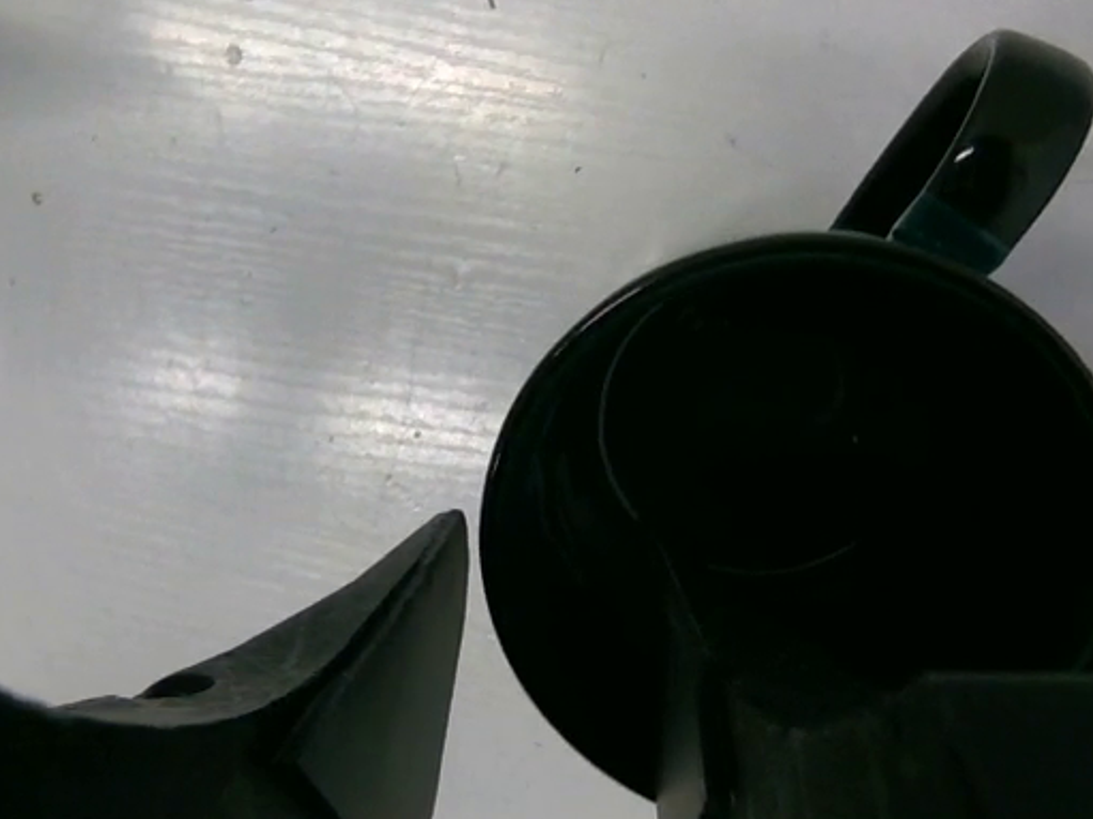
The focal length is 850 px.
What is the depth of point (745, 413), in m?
0.190
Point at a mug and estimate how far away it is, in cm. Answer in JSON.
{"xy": [809, 456], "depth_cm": 19.2}
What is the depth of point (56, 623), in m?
0.237
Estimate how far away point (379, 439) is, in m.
0.210
